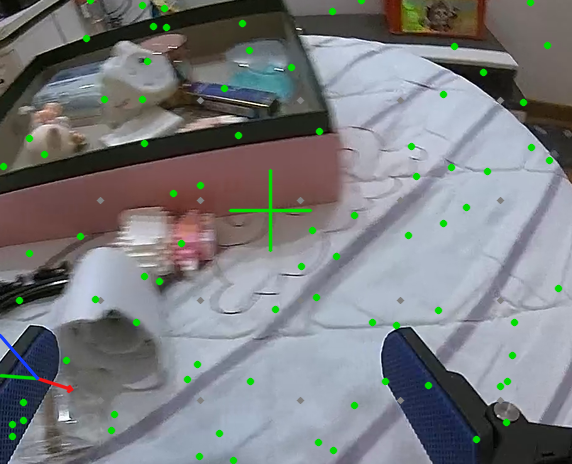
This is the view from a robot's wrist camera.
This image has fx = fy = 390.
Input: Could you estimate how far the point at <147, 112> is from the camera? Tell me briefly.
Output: Roughly 25.8 cm.
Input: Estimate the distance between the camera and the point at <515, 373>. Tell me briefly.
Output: 14.1 cm or so.
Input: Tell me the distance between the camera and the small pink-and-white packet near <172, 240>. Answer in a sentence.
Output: That's 19.1 cm.
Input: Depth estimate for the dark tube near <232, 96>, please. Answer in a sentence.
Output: It's 27.2 cm away.
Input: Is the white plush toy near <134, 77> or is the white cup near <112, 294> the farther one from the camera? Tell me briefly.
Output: The white plush toy, by depth.
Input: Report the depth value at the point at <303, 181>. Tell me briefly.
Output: About 20.7 cm.
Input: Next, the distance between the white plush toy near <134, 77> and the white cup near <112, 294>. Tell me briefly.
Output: Looks like 16.4 cm.
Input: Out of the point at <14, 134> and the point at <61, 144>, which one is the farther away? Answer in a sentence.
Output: The point at <14, 134> is the more distant one.
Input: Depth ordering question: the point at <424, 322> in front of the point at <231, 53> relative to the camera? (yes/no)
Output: yes
